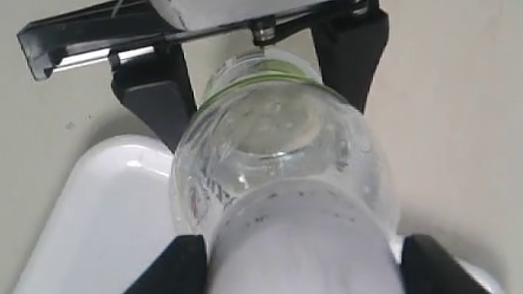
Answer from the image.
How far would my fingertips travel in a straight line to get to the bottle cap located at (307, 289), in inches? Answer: around 1.0 in
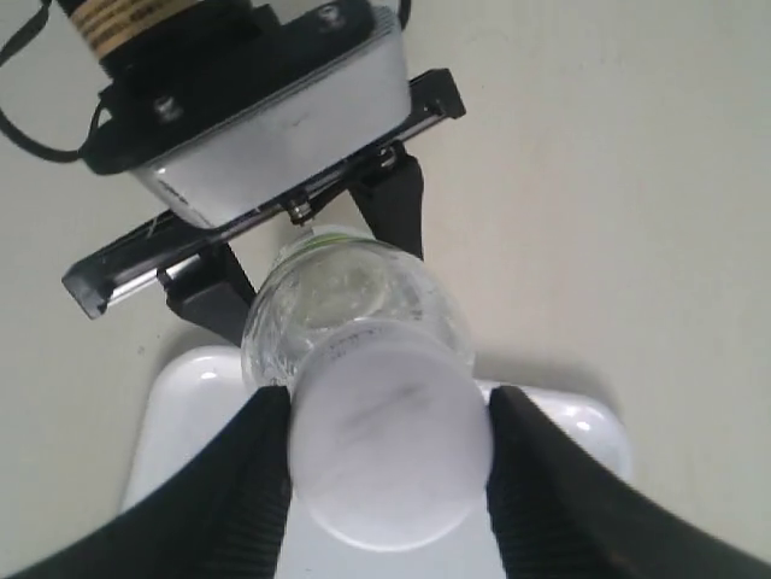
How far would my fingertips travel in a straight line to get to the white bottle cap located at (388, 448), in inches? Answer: around 0.9 in
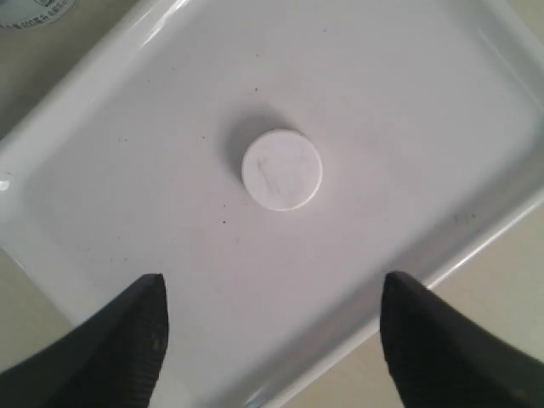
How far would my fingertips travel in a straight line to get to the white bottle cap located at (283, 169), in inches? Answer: around 3.8 in
